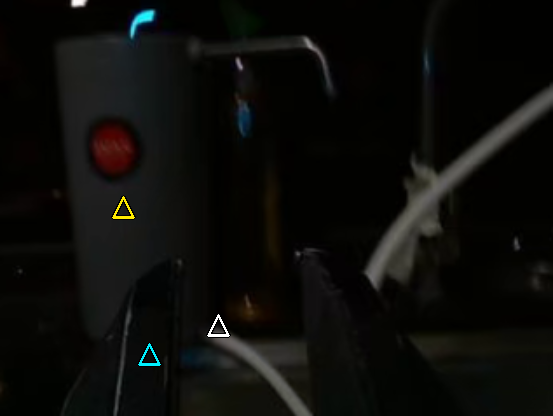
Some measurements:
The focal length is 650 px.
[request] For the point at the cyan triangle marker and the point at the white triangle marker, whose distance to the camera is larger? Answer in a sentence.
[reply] That would be the point at the white triangle marker.
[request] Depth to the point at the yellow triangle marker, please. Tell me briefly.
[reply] Depth: 49 cm.
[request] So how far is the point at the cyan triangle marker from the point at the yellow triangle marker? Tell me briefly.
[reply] Somewhere around 42 cm.
